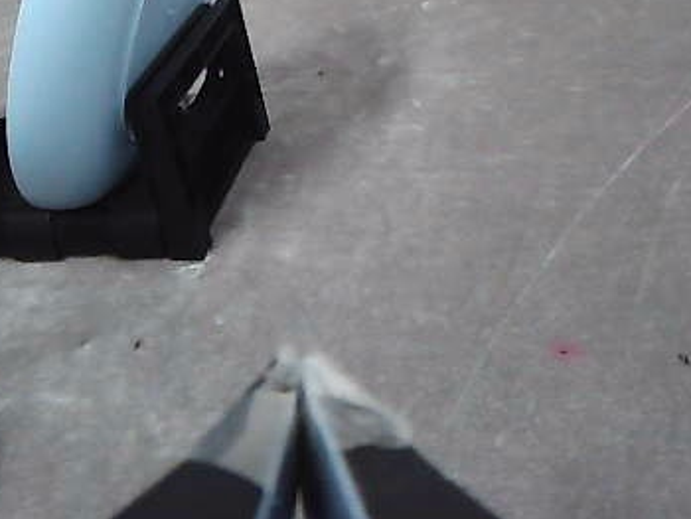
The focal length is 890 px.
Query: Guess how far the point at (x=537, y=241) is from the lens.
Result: 356 mm.
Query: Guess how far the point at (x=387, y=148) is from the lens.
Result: 435 mm.
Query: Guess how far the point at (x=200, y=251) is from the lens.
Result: 382 mm.
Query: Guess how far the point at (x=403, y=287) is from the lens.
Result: 347 mm.
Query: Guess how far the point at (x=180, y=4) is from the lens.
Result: 374 mm.
